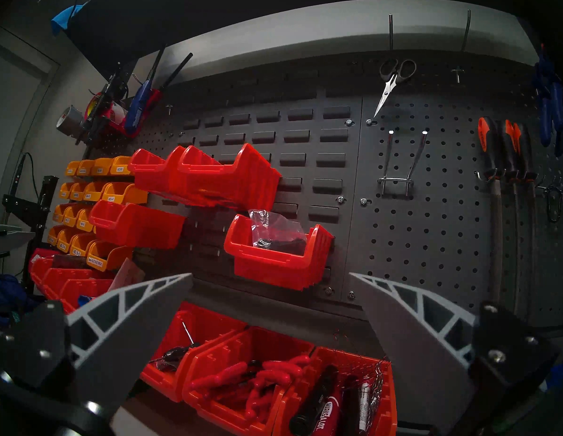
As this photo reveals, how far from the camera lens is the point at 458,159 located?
344 mm

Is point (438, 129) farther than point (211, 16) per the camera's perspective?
No

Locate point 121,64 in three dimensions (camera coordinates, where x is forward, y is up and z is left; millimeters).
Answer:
(763, 617, 639)

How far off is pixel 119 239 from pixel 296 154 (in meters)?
0.353

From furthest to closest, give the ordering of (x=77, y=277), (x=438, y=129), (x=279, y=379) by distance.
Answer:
(x=77, y=277)
(x=438, y=129)
(x=279, y=379)

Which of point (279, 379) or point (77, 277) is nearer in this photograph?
point (279, 379)

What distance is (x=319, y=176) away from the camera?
41.6cm

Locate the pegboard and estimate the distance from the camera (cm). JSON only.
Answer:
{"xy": [430, 228], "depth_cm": 33.8}

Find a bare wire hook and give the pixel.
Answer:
[397,180]

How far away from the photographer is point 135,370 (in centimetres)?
6.7

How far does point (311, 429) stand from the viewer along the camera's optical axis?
0.544 feet

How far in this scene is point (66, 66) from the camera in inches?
59.47

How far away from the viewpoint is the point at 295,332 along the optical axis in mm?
374

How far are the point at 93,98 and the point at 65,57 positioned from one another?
209.4cm

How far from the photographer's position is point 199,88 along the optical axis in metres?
0.585

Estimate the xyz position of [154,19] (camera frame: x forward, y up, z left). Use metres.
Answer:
(0.567, 0.611, 0.386)

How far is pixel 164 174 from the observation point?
336mm

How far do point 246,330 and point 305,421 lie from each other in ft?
0.605
